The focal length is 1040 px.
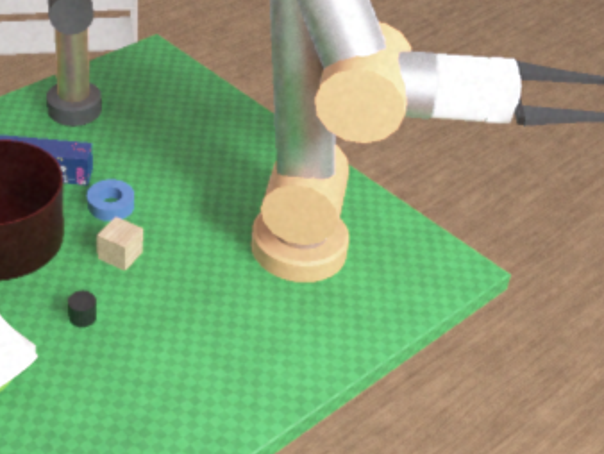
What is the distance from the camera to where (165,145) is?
1509 millimetres

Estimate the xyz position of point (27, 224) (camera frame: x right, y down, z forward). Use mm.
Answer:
(-329, -1, 1230)

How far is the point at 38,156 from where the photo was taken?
4.372 ft

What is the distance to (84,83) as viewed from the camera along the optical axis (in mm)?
1497

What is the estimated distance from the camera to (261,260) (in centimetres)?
133.2

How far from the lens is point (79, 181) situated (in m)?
1.42

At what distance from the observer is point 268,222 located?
1.28m

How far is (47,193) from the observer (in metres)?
1.36

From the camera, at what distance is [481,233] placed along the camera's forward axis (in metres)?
2.80

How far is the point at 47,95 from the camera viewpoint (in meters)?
1.52

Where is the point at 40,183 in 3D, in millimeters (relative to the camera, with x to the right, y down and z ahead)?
(-348, -56, 1361)
